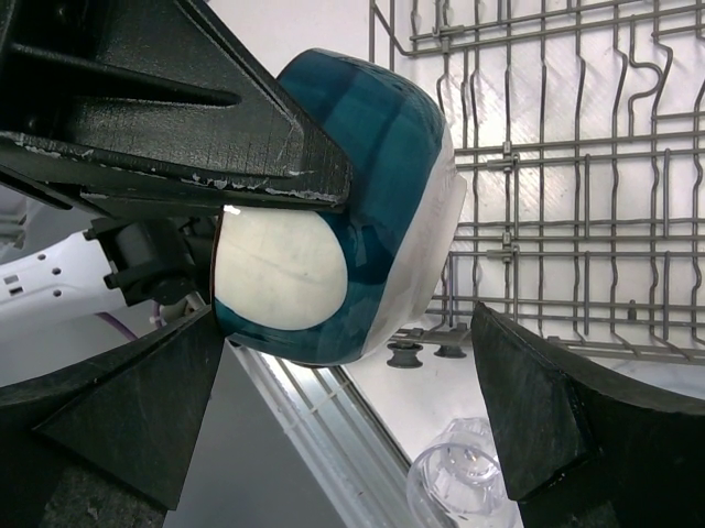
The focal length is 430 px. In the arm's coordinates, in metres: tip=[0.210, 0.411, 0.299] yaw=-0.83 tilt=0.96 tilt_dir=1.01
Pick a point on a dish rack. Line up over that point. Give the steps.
Dish rack: pixel (568, 99)
Spot straight below the gripper: (346, 315)
Error right in the image ~ 0.093 m
Error up in the image ~ 0.171 m
Image right, in the arm's axes = (cos(yaw), sin(yaw)) = (cos(-0.83), sin(-0.83)) = (0.675, -0.738)
Image up, in the arm's axes = (-sin(yaw), cos(yaw)) = (0.738, 0.675)
Move = error right * image right + error up * image up = 0.093 * (0.675, -0.738) + 0.171 * (0.738, 0.675) = (0.189, 0.047) m
Target = tip + move = (0.210, 0.411) + (0.189, 0.047) = (0.399, 0.458) m
Distance to move = sqrt(0.189**2 + 0.047**2) = 0.195 m
Lined up already (within 0.02 m)? 0.195 >= 0.02, so no
